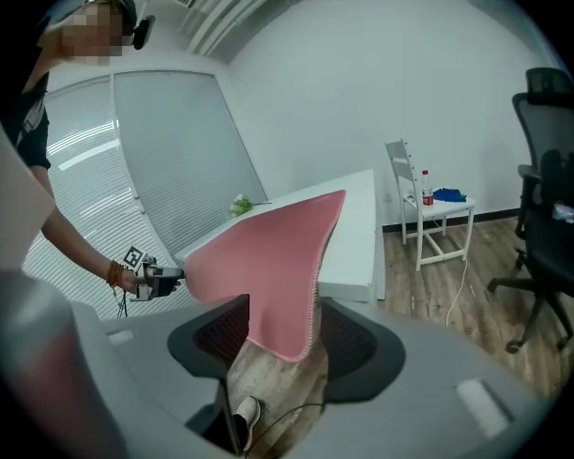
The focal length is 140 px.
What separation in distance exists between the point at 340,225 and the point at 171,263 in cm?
101.2

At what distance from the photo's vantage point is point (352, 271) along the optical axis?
4.67 inches

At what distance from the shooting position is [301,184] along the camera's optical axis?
4.249ft

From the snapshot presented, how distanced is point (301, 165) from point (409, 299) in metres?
1.292

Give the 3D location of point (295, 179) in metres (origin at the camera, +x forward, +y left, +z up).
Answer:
(1.292, -0.083, 0.471)

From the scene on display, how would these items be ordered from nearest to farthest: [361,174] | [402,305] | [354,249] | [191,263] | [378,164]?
[354,249]
[191,263]
[361,174]
[402,305]
[378,164]

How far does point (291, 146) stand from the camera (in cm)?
116.9

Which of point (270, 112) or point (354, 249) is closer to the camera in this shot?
point (354, 249)

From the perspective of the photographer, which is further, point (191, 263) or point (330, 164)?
point (330, 164)

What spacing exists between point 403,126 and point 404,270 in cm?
107.2

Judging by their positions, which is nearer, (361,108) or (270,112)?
(361,108)

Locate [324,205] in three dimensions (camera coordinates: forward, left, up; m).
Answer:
(0.302, -0.084, 0.054)

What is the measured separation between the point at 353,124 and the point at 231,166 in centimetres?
109.1

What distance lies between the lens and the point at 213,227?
1.010 metres

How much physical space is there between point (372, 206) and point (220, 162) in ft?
4.087

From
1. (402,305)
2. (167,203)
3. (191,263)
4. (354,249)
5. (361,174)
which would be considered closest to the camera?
(354,249)

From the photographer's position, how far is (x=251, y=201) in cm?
130.8

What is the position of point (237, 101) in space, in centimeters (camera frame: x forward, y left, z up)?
(110.7, 50.8, 129.9)

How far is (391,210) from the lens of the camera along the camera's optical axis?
1.088m

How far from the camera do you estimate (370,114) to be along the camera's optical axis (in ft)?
2.641

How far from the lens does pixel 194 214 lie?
0.911 metres

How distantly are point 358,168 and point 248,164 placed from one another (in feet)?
3.367

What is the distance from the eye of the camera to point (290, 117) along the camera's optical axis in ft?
3.463
